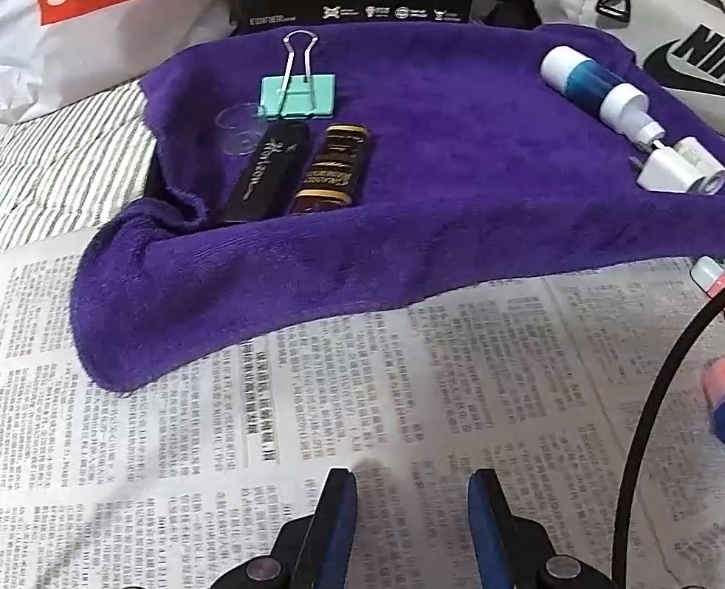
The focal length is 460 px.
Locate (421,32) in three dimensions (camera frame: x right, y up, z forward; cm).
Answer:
(3.6, 18.8, 28.2)

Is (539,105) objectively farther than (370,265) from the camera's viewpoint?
Yes

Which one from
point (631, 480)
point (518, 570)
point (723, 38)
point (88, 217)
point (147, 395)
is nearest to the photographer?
point (518, 570)

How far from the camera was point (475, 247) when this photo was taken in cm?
16.0

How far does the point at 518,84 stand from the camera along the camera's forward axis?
0.291 metres

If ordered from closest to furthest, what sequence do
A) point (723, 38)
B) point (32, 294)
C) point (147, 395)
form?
1. point (147, 395)
2. point (32, 294)
3. point (723, 38)

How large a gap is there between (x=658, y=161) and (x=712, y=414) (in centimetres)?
14.1

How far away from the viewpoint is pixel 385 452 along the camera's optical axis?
132 mm

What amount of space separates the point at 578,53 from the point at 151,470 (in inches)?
13.84

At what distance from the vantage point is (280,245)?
0.144 meters

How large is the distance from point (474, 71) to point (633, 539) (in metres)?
0.303

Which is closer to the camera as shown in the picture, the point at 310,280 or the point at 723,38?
the point at 310,280

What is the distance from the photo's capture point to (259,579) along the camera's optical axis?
6.8cm

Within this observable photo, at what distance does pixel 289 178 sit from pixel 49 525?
168 millimetres

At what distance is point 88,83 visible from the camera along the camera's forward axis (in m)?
0.292

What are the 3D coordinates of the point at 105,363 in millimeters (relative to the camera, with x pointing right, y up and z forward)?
(-89, -20, 138)

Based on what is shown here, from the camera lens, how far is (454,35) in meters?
0.285

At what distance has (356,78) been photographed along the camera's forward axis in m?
0.280

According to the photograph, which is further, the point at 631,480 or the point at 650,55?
the point at 650,55

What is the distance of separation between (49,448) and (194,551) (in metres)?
0.070

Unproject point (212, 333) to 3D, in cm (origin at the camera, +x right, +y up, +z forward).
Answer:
(-5.2, -1.2, 15.2)

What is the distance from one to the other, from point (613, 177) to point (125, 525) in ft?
0.915

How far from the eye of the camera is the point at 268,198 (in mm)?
185
